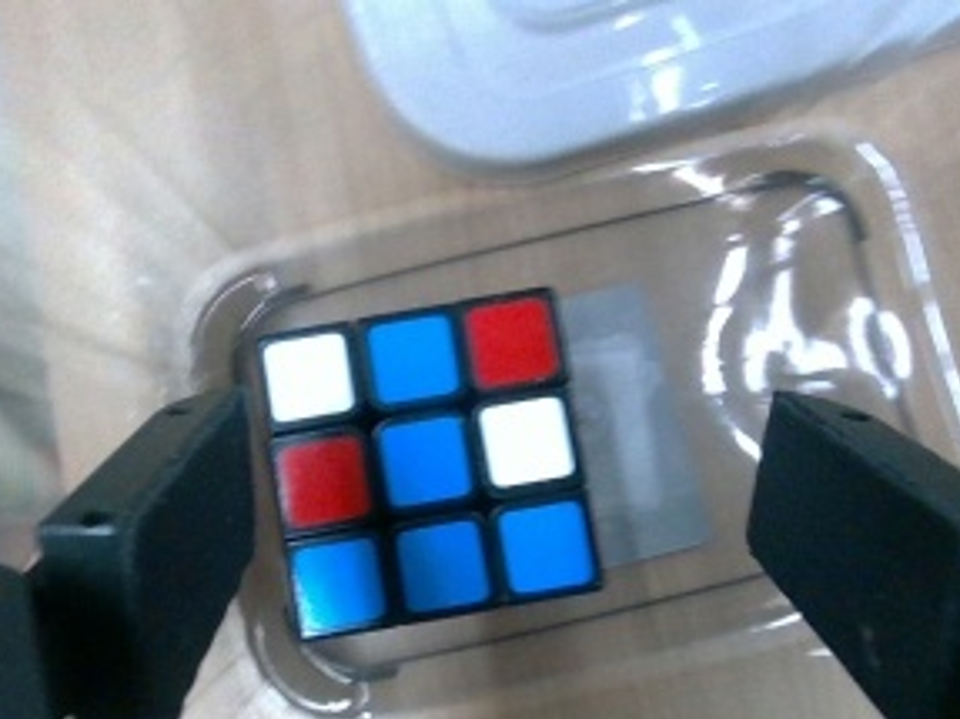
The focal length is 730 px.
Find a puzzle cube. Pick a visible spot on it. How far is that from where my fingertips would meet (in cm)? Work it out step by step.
Where the fingertips would meet: at (487, 443), depth ≈ 11.2 cm
Puzzle cube: at (433, 459), depth ≈ 13.2 cm
Ahead = object depth - fingertip depth = 13.2 - 11.2 = 2.0 cm
Right of the fingertips ≈ -0.8 cm
Down from the fingertips ≈ 0.4 cm
Straight-line distance = sqrt(ahead^2 + right^2 + down^2) = sqrt(2.0^2 + (-0.8)^2 + 0.4^2) = 2.2 cm
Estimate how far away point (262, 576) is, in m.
0.191
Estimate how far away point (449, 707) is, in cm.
18.7
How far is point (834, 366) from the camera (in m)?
0.193
